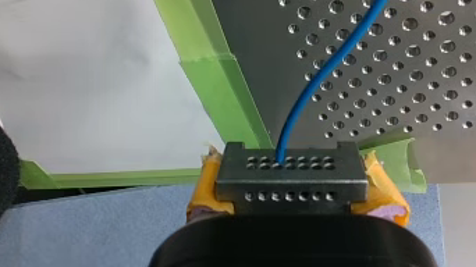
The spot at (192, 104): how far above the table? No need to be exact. 0 centimetres.
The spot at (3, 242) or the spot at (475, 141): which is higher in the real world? The spot at (3, 242).
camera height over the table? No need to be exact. 23 centimetres.
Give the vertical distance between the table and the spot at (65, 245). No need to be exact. 4 centimetres.
